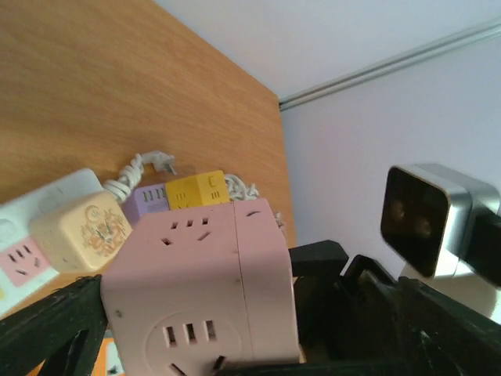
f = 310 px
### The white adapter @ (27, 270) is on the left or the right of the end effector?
It's left for the white adapter @ (27, 270).

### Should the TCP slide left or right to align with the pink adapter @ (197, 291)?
For the pink adapter @ (197, 291), it's left.

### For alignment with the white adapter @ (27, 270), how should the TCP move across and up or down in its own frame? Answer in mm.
The alignment correction needed for the white adapter @ (27, 270) in the gripper's frame is 195 millimeters to the left and 110 millimeters down.

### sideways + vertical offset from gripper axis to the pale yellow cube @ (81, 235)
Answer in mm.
Move 141 millimeters to the left and 75 millimeters down.

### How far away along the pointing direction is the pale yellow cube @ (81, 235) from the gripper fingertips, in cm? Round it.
Something like 14 centimeters.

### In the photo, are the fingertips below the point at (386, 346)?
No.

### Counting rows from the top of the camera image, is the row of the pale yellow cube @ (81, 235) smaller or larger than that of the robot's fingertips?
The row number is smaller for the pale yellow cube @ (81, 235).

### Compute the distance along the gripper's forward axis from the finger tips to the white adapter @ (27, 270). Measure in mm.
Approx. 131 millimeters.

